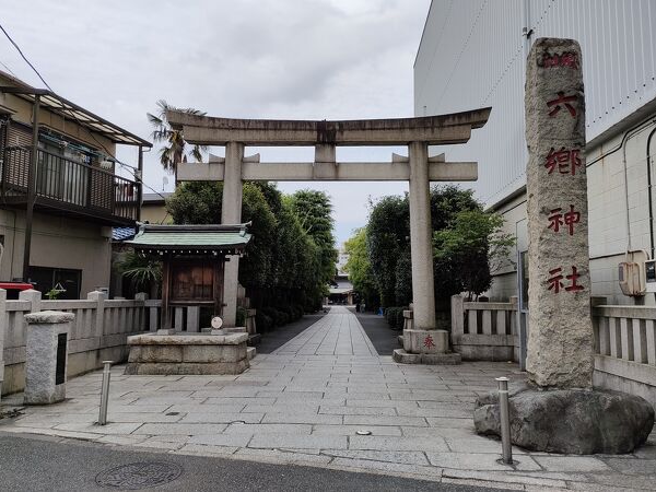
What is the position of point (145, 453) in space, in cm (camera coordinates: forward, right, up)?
(555, -208, -237)

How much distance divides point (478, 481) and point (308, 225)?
4015 cm

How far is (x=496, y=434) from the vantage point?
6.21 meters

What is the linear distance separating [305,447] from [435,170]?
969 cm

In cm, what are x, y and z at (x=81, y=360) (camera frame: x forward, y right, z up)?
(1067, -543, -252)

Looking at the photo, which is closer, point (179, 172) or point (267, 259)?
point (179, 172)

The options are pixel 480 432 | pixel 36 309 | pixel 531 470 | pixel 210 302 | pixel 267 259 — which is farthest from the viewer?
pixel 267 259

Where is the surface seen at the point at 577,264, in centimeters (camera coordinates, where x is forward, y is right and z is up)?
(659, 332, -24)

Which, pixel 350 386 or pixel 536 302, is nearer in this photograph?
pixel 536 302

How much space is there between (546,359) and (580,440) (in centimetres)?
104

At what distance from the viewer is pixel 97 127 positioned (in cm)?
1754

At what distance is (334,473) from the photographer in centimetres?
494

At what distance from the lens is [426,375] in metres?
10.9

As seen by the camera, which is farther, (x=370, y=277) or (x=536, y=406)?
(x=370, y=277)

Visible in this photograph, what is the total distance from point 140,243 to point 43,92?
19.7ft

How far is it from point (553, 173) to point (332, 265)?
39927mm

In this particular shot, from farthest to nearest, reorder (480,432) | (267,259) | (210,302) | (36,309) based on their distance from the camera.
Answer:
(267,259), (210,302), (36,309), (480,432)

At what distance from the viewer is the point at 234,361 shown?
429 inches

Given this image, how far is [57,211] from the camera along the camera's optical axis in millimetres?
15019

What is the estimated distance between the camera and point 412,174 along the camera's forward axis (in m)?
13.6

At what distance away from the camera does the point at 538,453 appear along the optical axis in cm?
568

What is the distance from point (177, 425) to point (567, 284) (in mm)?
5603

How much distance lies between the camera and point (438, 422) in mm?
7026
